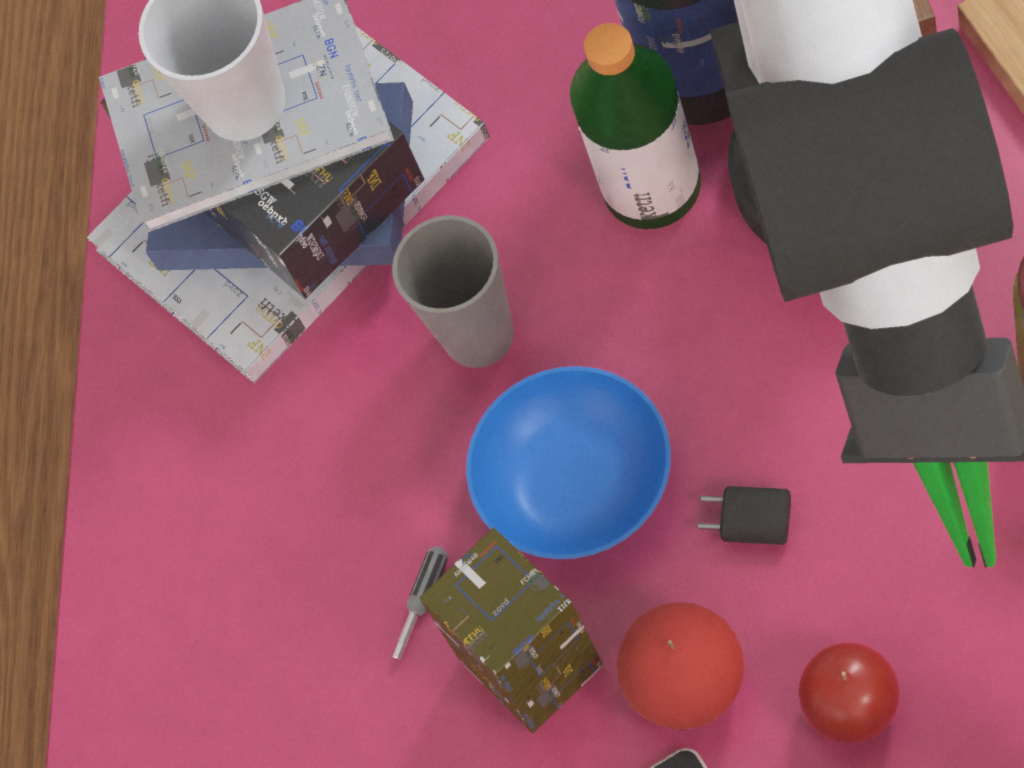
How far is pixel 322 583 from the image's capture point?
6.351 ft

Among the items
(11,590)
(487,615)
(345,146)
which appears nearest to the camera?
(487,615)

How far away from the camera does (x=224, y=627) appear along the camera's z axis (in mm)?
1936

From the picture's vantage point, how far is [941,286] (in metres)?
1.44

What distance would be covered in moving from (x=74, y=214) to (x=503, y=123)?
0.92m

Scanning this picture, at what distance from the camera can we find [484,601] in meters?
1.77

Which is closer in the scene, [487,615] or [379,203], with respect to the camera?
[487,615]

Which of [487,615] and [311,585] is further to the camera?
[311,585]

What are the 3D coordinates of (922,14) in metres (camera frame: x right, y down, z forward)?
(0.278, -0.250, 1.987)

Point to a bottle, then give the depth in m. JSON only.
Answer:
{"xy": [634, 130], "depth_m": 1.871}

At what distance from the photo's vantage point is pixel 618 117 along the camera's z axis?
1.86 m

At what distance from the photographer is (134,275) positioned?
2.03 metres

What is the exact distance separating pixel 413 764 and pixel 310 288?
32.6 centimetres

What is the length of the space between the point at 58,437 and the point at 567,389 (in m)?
0.96

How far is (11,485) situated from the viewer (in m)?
2.76

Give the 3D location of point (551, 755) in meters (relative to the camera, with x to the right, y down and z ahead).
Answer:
(0.025, 0.235, 1.859)

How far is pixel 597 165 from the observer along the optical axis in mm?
1934

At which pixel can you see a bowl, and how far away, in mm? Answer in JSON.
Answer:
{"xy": [568, 462], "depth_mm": 1933}

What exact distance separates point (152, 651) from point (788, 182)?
0.72 metres
